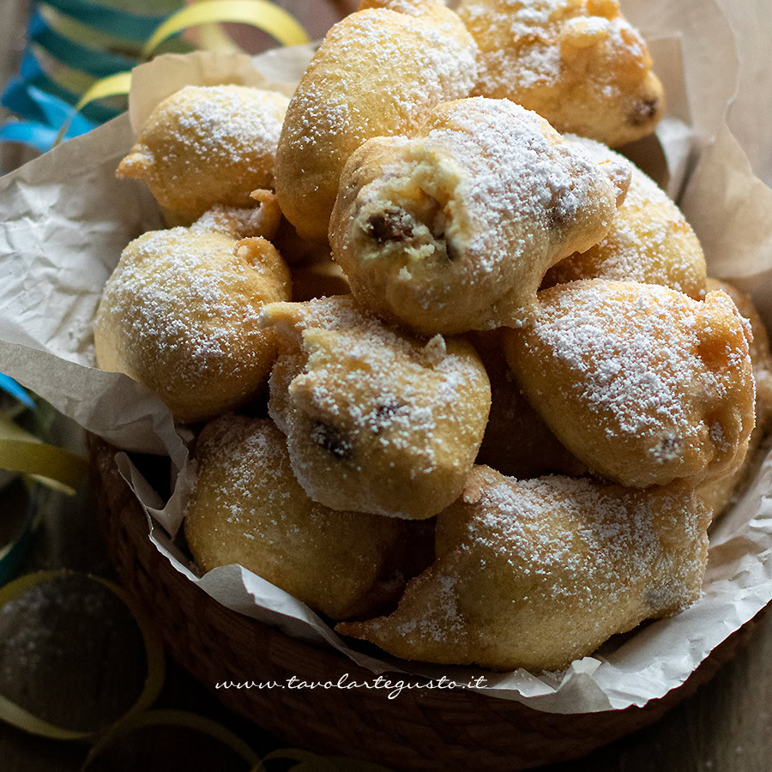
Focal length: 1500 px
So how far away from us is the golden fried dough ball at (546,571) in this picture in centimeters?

27.9 centimeters

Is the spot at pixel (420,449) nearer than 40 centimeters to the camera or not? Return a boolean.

true

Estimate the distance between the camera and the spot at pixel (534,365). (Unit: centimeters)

28.4 centimeters

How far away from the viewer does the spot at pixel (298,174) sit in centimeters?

29.0 centimeters

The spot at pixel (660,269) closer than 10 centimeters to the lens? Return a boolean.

false

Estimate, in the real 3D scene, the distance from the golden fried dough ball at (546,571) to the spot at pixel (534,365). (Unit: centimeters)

3.9 centimeters

